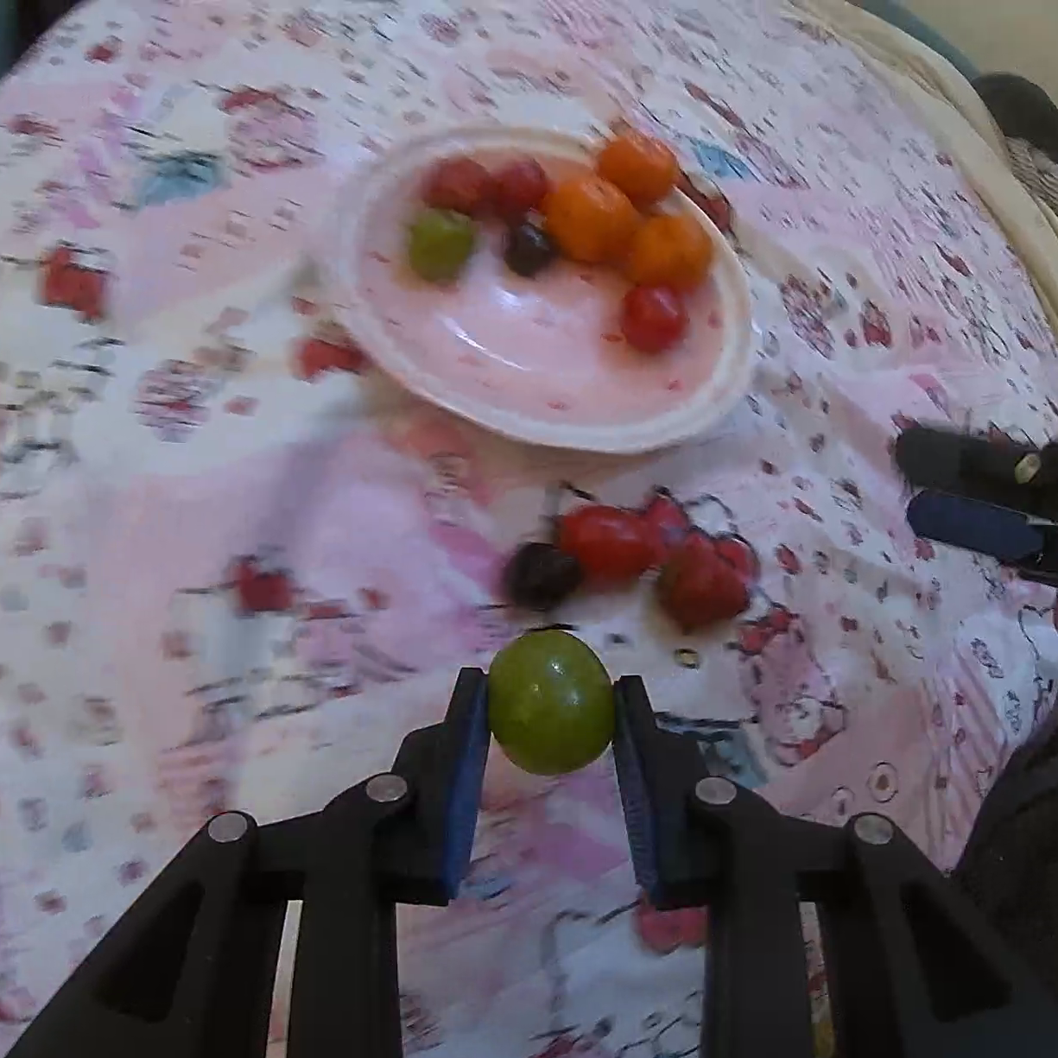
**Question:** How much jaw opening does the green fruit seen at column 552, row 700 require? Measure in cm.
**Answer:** about 2.8 centimeters

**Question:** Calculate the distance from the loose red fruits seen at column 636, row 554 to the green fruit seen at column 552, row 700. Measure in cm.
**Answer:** about 8.4 centimeters

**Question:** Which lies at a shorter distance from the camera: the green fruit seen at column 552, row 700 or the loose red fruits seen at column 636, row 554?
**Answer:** the green fruit

